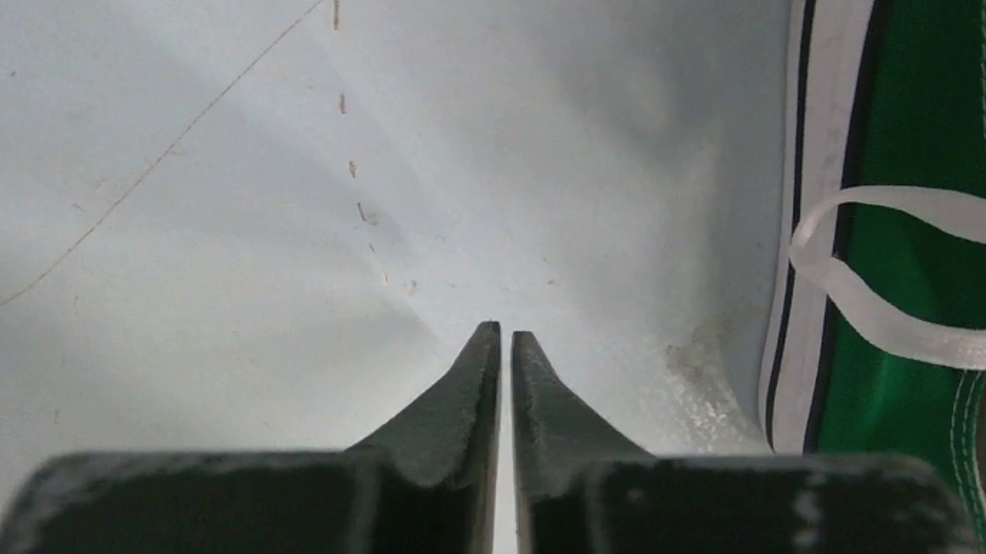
What is the remaining forward travel for the fingers to reach the shoe? -> 0.7 inches.
The shoe - right of the hand or not? Write 1 for yes and 0 for no. -> 1
